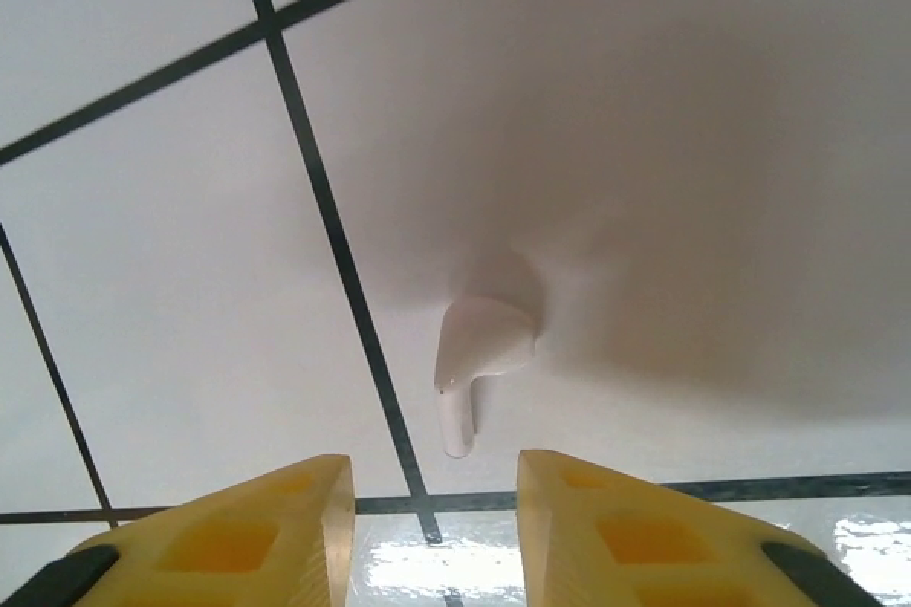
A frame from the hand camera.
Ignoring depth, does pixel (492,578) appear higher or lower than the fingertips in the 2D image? Lower.
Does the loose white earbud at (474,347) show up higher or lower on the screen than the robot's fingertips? Higher.
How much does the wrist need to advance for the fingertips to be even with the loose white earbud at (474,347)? 0.8 in.
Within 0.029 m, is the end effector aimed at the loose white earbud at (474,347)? Yes.
